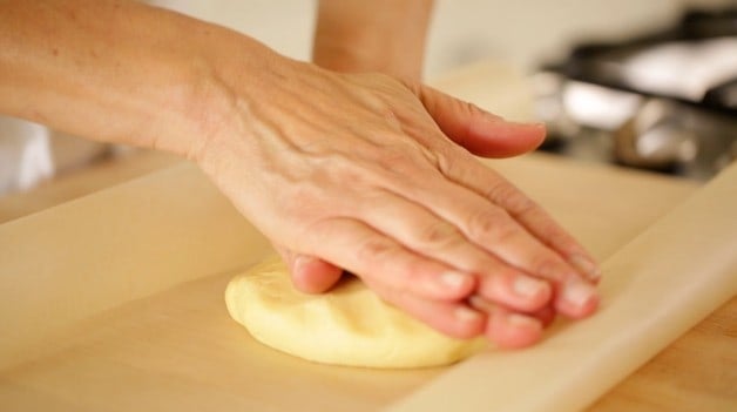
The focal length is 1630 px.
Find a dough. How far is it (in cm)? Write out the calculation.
Position in the image: (336, 323)
Endpoints: (225, 295), (467, 356)
Size in pixels = √((467 − 225)² + (356 − 295)²) = 250 px
Real size ≈ 10.5 cm
Distance from the camera = focal length × real size ÷ size in pixels = 1630 × 10.5 ÷ 250 = 68.5 cm
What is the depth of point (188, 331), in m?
0.723
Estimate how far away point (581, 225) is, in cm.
84.6
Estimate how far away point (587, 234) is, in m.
0.834
